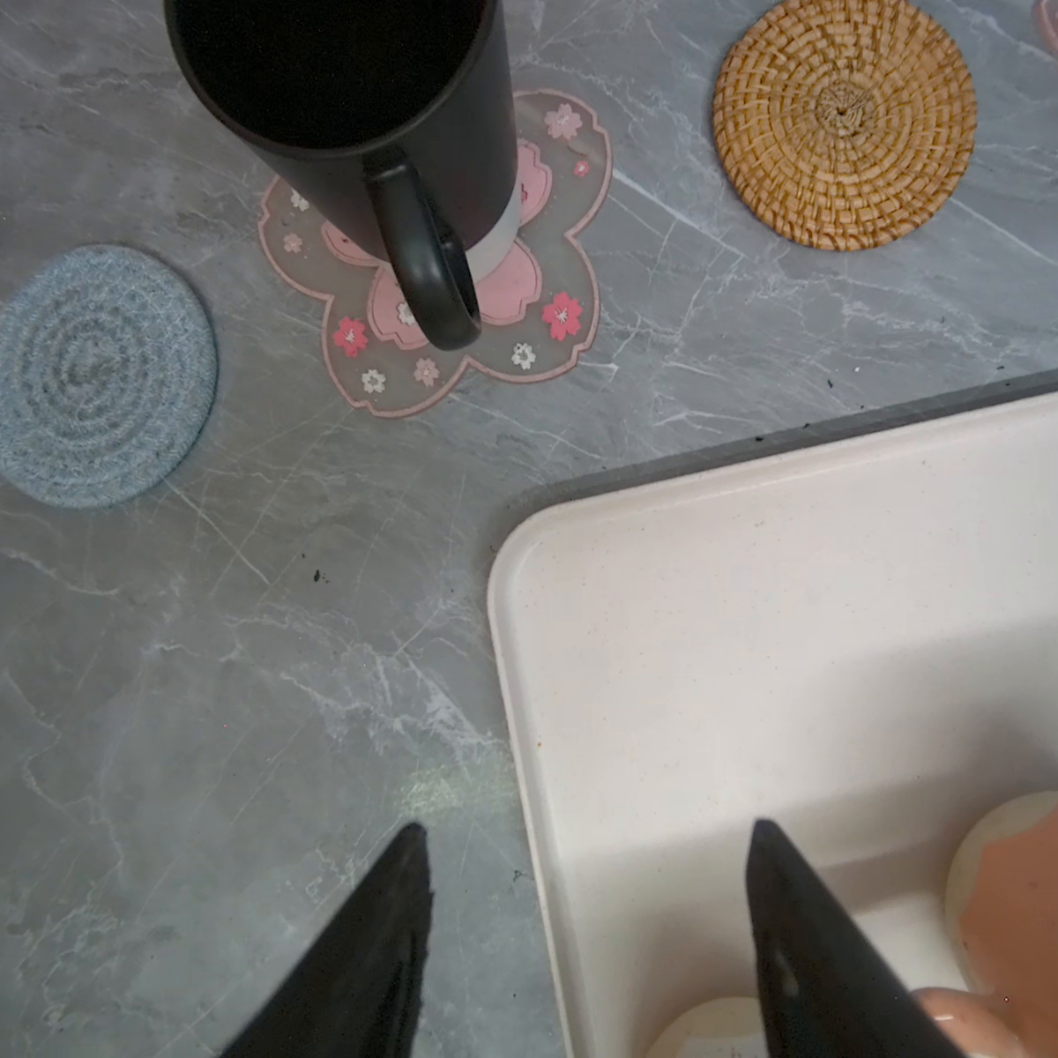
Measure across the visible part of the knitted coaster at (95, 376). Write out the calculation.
Actual size ≈ 10.8 cm
Opposite edges: (37, 499), (156, 260)
Size in the image = √((156 − 37)² + (499 − 260)²) = 267 px
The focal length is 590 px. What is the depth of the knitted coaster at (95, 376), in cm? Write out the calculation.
Distance = focal length × actual size ÷ size in the image = 590 × 10.8 ÷ 267 = 23.9 cm
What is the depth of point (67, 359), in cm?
25.6
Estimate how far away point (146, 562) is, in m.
0.25
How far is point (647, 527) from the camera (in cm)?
24.0
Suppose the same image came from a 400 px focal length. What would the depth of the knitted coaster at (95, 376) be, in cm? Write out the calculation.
Distance = focal length × actual size ÷ size in the image = 400 × 10.8 ÷ 267 = 16.2 cm
